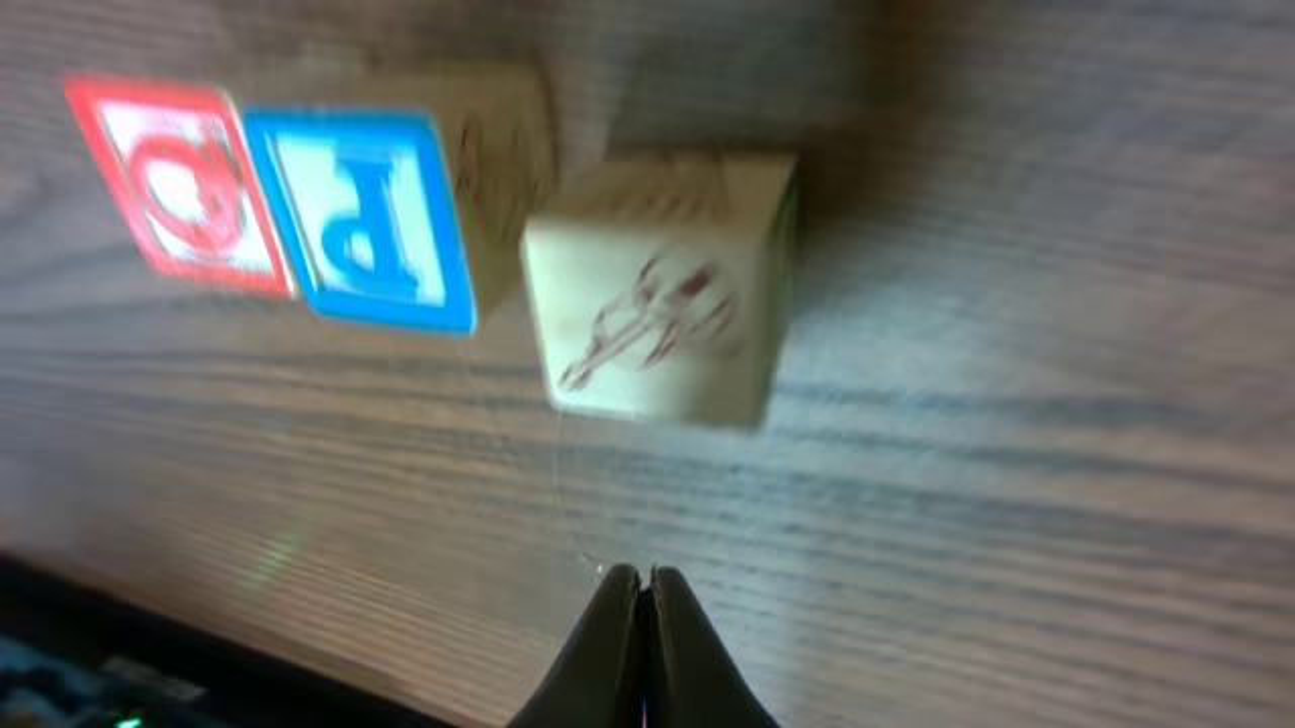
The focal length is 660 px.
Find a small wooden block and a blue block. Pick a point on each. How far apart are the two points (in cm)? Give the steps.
Small wooden block: pixel (658, 241), depth ≈ 7.7 cm
Blue block: pixel (353, 172), depth ≈ 8.3 cm
Gap in the image plane ≈ 4.0 cm
Depth gap = 8.3 − 7.7 = 0.6 cm
Total distance = √(gap in the image plane² + depth gap²) = √(4.0² + 0.6²) = 4.0 cm
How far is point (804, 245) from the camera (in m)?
0.10
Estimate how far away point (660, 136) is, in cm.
10.0
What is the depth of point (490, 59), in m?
0.10
